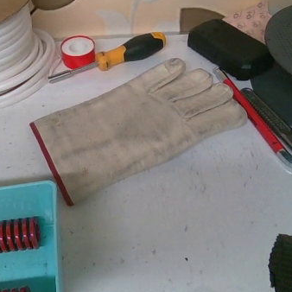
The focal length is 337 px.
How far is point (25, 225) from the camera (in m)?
0.308
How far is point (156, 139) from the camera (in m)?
0.375
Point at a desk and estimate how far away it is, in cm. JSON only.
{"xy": [189, 221], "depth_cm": 33.7}
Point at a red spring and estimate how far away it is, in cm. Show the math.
Position in the image: (10, 234)
Opposite edges: (7, 219), (11, 250)
Span in the image = sqrt((11 - 7)**2 + (250 - 219)**2) = 31 px
Real span ~ 2.8 cm
Distance = focal length * real span / span in the image = 337 * 2.8 / 31 = 30.4 cm
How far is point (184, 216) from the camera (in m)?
0.341
